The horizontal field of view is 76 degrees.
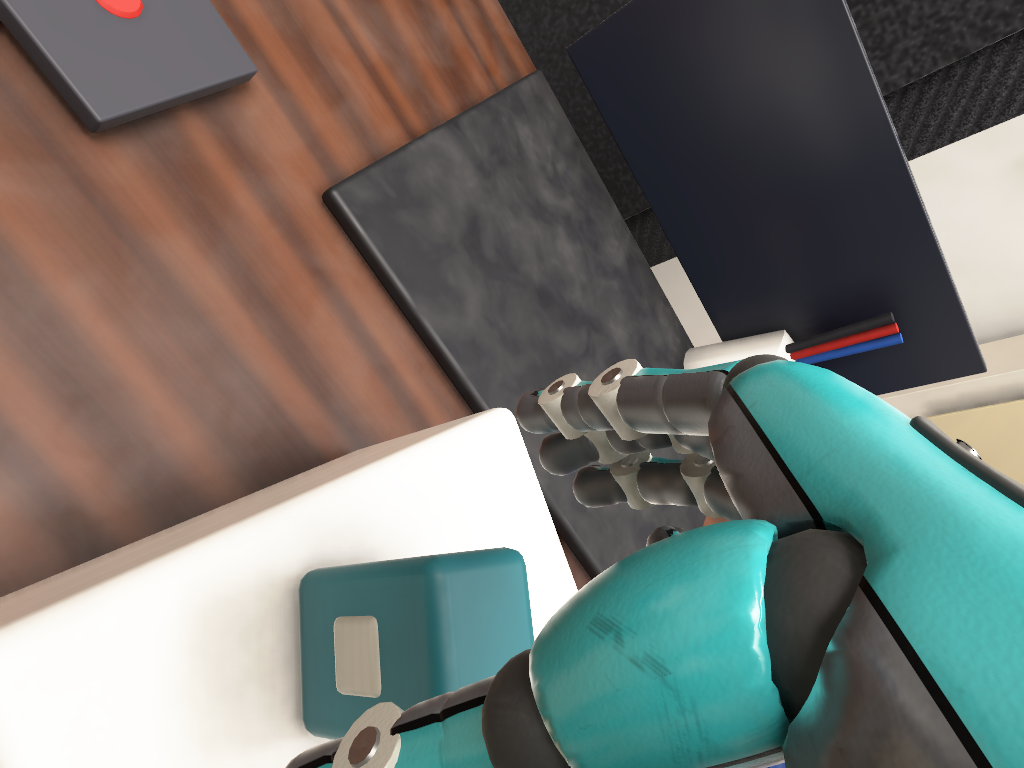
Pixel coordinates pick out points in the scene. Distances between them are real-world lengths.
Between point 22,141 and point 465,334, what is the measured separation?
0.27 meters

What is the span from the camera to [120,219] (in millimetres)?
329

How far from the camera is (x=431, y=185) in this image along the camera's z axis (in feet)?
1.60

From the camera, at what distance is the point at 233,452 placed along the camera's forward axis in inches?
13.47

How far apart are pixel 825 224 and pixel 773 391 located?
61.7 centimetres

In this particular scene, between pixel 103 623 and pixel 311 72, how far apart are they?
0.39 metres

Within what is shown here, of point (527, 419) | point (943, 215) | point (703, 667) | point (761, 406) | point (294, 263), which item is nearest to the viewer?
point (703, 667)

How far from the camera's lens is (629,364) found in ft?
0.38

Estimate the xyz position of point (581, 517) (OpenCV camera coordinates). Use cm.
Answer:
(5.5, 10.7, 52.2)

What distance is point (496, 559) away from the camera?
186 mm

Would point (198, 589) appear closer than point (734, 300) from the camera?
Yes

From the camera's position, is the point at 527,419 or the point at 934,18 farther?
the point at 934,18

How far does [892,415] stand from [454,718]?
5.7 cm

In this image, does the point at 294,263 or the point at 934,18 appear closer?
the point at 294,263

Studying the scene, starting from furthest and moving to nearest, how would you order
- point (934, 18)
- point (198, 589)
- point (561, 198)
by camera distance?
point (934, 18) → point (561, 198) → point (198, 589)

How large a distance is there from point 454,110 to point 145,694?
1.629ft

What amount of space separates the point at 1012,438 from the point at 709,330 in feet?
2.31

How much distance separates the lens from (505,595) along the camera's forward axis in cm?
18.4

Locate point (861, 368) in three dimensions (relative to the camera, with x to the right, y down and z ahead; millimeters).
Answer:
(363, -16, 679)

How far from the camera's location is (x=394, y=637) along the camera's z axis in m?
0.17

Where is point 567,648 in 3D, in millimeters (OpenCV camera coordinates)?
(5, 25, 61)

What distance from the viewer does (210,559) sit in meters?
0.20

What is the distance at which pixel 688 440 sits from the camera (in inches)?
4.56
